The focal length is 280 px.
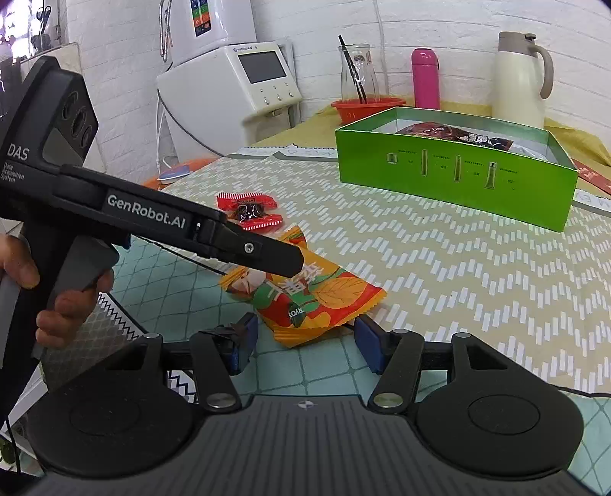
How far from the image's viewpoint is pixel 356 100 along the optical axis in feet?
1.983

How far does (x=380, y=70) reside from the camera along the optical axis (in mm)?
642

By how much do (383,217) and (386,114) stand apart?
0.240 m

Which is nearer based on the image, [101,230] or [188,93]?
[101,230]

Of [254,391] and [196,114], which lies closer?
[254,391]

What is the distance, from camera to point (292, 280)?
0.176 meters

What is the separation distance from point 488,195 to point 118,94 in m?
1.106

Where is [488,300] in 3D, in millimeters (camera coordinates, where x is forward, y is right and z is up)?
(164, 123, -36)

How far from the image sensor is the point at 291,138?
606mm

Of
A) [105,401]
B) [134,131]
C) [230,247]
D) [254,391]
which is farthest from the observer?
[134,131]

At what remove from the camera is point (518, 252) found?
19.6 cm

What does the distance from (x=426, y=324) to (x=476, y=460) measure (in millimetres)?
134

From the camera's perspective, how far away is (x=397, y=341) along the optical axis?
3.56 inches

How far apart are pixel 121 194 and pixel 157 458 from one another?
0.092m

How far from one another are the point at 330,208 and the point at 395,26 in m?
0.617

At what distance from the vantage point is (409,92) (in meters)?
0.635

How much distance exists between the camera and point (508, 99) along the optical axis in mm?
421

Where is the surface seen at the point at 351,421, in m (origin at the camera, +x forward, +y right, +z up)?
(0.050, 0.009, -0.035)

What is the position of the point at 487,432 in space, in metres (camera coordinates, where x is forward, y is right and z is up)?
(0.039, 0.036, -0.037)

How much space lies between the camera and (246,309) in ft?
0.642

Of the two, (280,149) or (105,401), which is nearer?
(105,401)

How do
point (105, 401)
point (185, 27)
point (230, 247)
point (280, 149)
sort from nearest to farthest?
point (105, 401) < point (230, 247) < point (280, 149) < point (185, 27)

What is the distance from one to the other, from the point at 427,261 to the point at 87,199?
0.219 m
